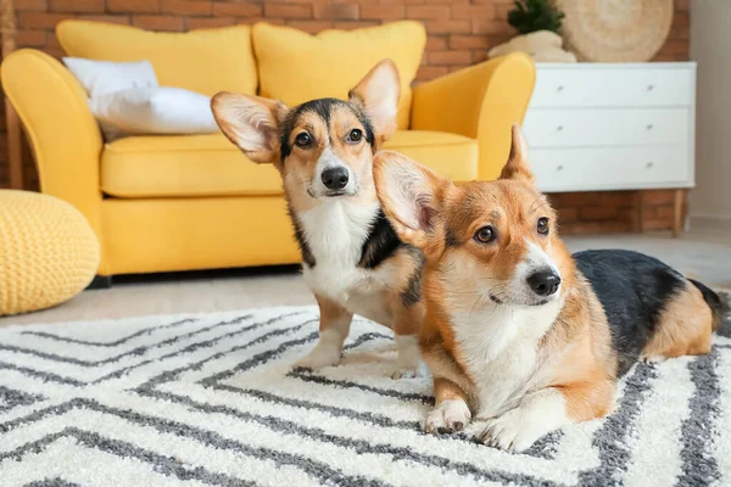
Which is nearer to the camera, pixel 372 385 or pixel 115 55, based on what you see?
pixel 372 385

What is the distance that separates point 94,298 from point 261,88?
1.58 meters

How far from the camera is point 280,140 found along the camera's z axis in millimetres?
1736

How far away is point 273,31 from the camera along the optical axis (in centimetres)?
368

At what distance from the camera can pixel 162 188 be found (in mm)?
2820

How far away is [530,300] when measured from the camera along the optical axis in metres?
1.10

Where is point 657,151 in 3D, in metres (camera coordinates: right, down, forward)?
(1.74, -0.55, 4.08)

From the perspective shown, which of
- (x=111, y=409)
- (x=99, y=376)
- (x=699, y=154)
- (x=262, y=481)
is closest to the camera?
(x=262, y=481)

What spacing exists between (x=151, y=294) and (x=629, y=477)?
2156 mm

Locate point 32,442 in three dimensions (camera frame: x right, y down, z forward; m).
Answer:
(-0.56, 0.34, 1.16)

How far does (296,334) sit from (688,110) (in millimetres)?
3182

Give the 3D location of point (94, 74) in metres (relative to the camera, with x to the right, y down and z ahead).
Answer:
(-1.24, -0.77, 3.14)

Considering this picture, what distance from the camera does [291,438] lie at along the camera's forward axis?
1139 millimetres

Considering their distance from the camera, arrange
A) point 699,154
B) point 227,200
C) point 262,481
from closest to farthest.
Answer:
point 262,481 → point 227,200 → point 699,154

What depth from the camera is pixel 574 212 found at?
15.3 feet

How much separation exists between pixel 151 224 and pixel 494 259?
203cm

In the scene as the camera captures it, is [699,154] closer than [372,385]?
No

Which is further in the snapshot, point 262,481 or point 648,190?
point 648,190

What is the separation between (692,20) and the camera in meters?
4.64

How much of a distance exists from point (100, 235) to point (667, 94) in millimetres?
3225

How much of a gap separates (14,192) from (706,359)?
221cm

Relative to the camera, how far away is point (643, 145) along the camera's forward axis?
4059mm

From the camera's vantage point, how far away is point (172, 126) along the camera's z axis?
9.61ft
